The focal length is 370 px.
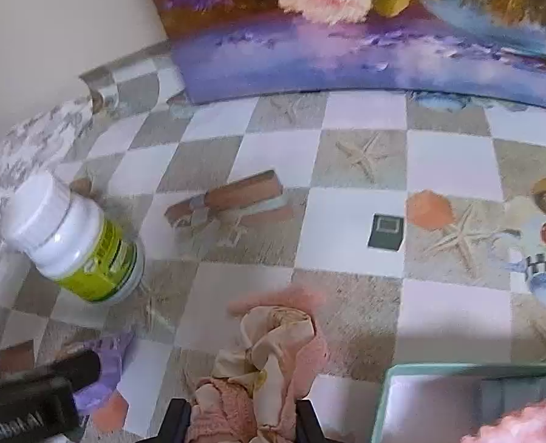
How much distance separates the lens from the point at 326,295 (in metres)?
0.210

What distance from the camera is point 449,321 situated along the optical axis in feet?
0.594

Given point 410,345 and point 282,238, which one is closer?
point 410,345

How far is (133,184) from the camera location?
326 millimetres

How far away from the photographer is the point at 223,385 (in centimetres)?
10.9

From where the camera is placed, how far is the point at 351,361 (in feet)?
0.604

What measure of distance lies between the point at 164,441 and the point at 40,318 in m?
0.255

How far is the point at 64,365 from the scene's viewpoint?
145 mm

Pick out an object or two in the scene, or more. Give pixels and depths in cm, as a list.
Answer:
- box (387, 401): 14.8 cm
- pink scrunchie (257, 418): 9.9 cm

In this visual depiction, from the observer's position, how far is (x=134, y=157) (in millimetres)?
351

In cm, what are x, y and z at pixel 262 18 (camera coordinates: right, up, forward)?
(-0.4, 17.8, 29.0)

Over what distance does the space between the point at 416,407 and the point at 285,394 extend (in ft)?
0.298

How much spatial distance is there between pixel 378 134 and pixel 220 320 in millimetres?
178

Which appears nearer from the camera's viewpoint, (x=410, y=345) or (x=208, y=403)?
(x=208, y=403)

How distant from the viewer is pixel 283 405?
0.338ft

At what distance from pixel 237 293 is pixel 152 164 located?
0.554 ft

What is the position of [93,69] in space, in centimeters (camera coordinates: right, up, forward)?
(-21.3, 20.4, 40.7)

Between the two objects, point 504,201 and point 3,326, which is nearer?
point 504,201
